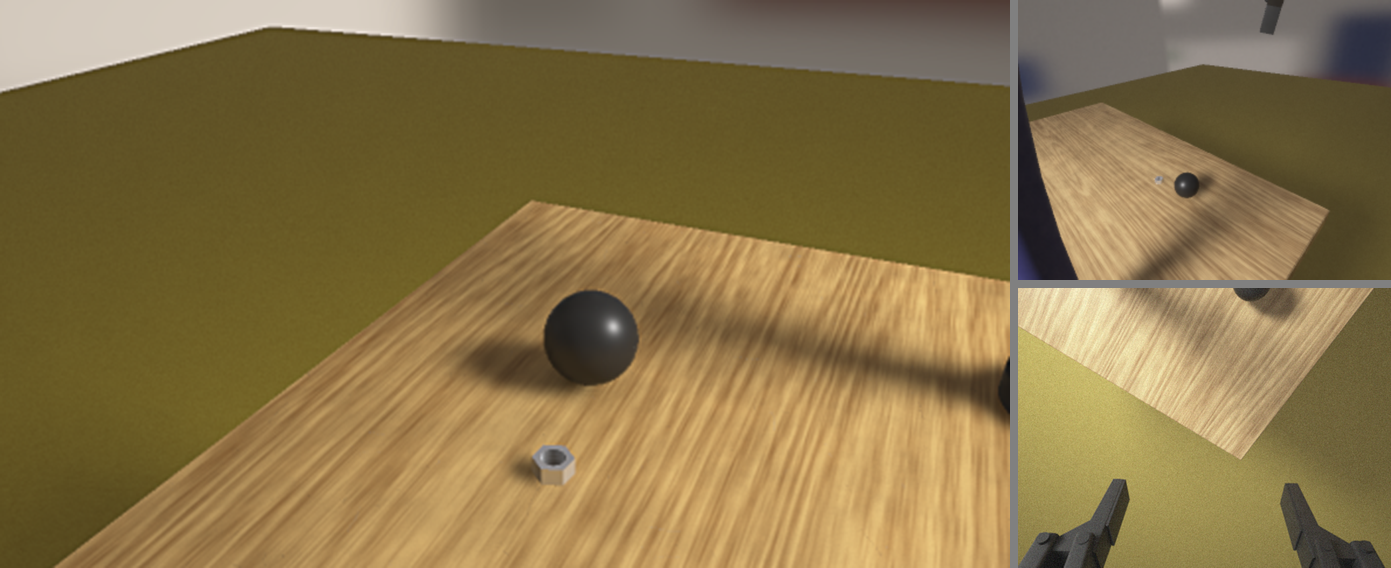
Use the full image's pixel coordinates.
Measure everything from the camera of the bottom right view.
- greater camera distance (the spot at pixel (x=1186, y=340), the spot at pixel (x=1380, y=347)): the spot at pixel (x=1380, y=347)
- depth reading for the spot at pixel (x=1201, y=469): 140 centimetres
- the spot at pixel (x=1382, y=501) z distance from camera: 145 centimetres
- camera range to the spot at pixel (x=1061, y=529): 156 centimetres
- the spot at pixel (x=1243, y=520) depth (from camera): 151 centimetres
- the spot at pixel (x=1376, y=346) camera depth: 117 centimetres
